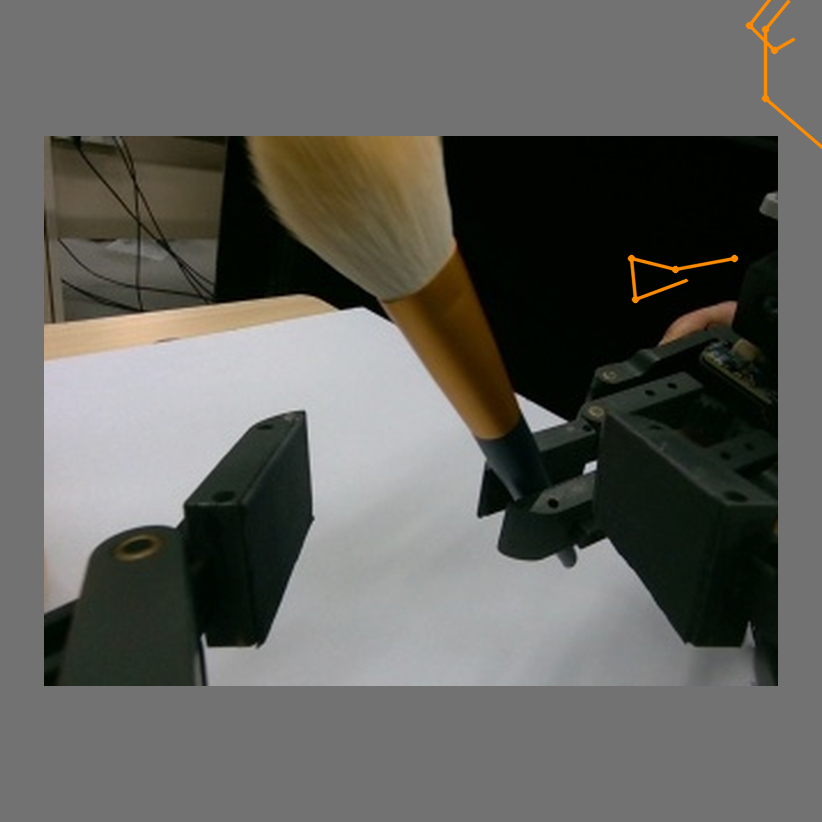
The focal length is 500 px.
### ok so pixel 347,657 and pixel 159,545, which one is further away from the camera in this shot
Pixel 347,657.

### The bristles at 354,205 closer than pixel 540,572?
Yes.

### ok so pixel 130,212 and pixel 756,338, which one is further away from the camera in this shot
Pixel 130,212.

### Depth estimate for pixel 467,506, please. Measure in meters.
Approximately 0.369 metres.

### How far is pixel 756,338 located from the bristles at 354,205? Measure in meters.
Approximately 0.167 metres.

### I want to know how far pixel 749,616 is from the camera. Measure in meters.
Approximately 0.075 metres.

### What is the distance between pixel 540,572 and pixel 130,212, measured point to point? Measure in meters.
Approximately 1.614 metres.

